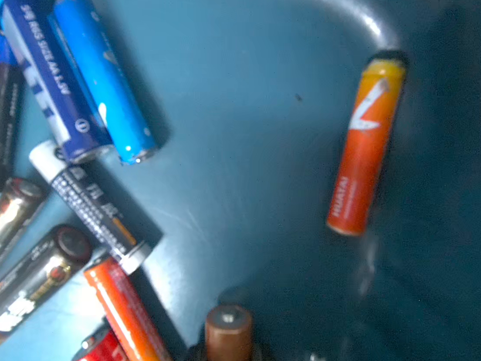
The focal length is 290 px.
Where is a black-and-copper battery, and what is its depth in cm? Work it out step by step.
Pixel: (60, 253)
Opposite edges: (3, 278), (35, 310)
Size in pixels = √((35 - 3)² + (310 - 278)²) = 45 px
Actual size ≈ 1.3 cm
Depth = focal length · actual size / size in pixels = 290 · 1.3 / 45 = 8.4 cm
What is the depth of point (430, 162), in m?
0.077
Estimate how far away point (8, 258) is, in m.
0.096
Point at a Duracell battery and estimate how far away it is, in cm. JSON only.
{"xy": [228, 324], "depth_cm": 8.2}
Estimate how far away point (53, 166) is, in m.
0.082
